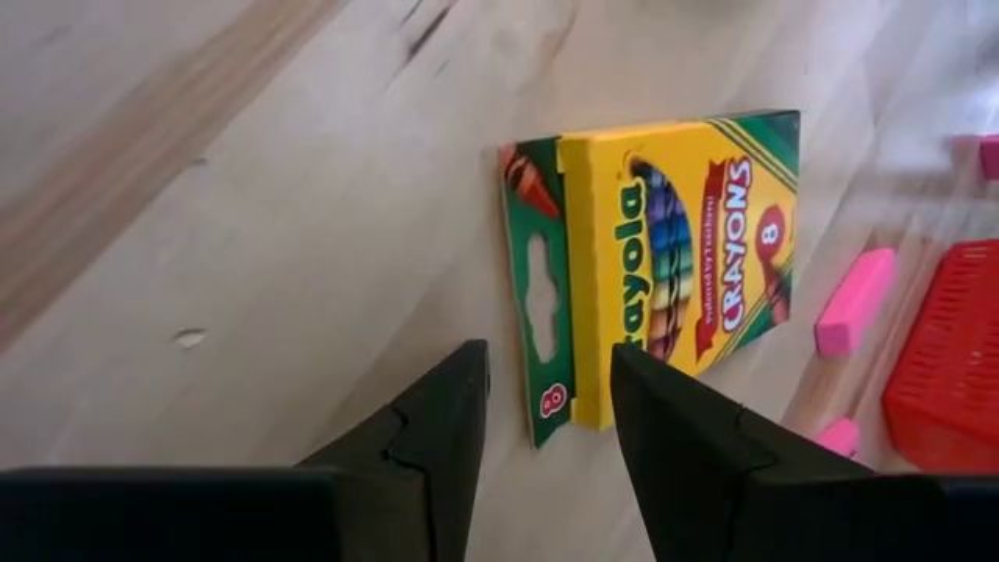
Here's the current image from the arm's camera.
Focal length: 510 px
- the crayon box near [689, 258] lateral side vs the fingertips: Right
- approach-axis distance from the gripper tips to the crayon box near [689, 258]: 1.0 in
